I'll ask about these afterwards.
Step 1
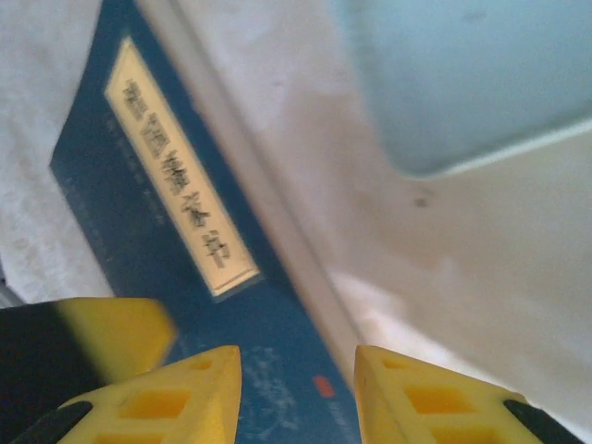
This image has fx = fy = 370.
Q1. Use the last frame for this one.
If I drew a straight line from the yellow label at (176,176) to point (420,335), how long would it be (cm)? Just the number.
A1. 10.0

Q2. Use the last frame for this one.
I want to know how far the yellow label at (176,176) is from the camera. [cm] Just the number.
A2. 13.6

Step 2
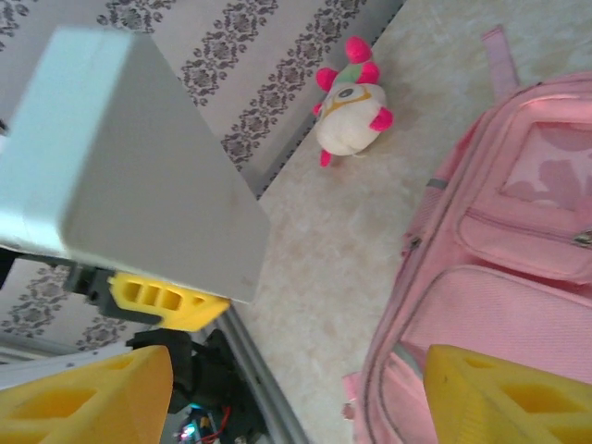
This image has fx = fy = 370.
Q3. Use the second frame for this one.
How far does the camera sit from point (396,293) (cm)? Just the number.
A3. 32.0

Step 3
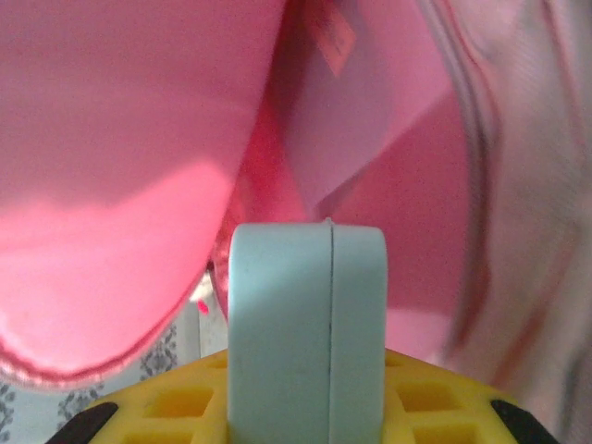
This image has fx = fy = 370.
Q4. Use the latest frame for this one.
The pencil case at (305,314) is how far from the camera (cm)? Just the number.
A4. 5.5

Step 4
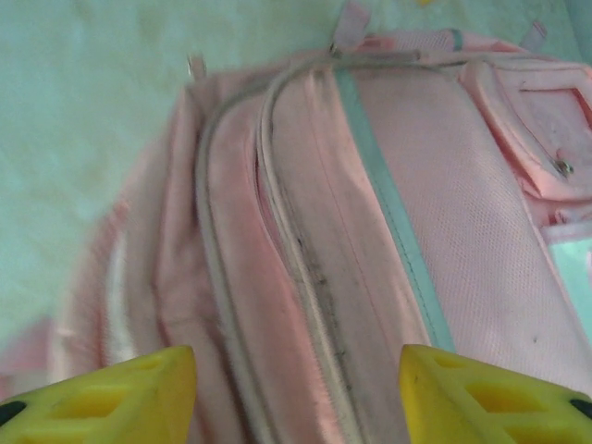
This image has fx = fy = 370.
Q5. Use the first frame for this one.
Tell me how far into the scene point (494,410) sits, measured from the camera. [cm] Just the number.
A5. 6.1

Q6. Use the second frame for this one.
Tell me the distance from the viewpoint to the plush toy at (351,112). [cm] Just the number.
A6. 50.9

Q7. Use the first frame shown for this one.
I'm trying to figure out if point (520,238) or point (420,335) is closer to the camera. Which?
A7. point (520,238)

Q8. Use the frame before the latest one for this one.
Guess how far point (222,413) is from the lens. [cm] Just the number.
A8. 6.1

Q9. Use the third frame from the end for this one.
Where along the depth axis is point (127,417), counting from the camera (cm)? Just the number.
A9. 7.1

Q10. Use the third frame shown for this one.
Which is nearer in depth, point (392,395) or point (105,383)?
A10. point (392,395)

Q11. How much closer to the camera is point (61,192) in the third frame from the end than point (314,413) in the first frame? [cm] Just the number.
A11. 4.6

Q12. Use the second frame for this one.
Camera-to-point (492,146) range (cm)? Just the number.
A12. 33.5

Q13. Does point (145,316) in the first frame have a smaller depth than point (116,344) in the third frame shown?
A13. Yes.

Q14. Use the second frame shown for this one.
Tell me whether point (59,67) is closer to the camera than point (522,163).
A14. Yes.

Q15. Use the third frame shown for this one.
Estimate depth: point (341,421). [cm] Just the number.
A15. 5.7

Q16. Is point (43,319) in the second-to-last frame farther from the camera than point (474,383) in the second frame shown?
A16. Yes.

